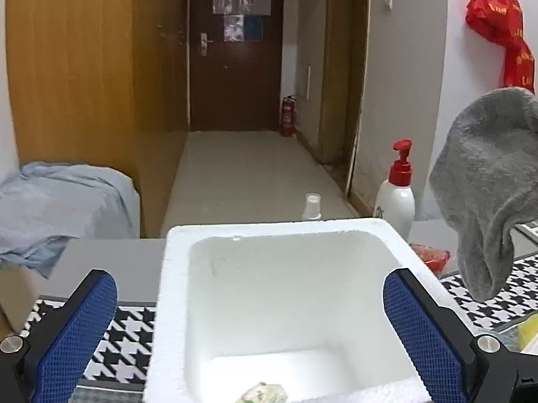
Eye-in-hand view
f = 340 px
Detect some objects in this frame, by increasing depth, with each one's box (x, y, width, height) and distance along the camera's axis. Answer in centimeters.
1. white pump bottle: [373, 139, 43, 102]; 37.3 cm
2. small clear bottle: [302, 193, 20, 28]; 39.5 cm
3. red plastic package: [409, 243, 42, 33]; 43.5 cm
4. red fire extinguisher: [280, 96, 15, 41]; 375.5 cm

